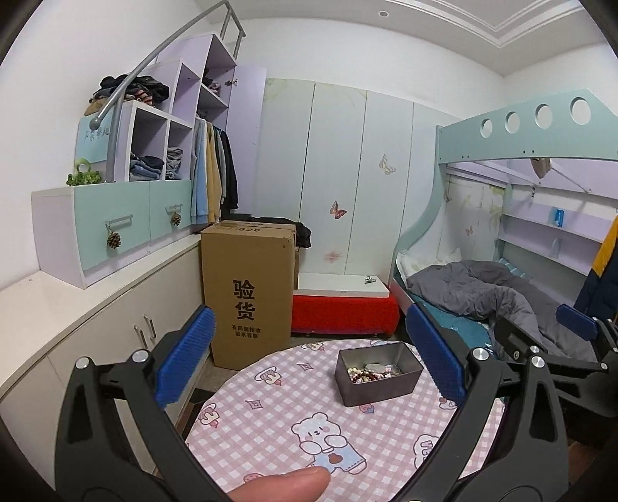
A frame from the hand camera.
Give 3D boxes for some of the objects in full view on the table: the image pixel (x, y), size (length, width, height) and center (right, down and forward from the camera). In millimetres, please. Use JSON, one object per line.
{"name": "dark gray rectangular box", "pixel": [399, 354], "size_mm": [163, 100, 65], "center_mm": [130, 233, 390]}

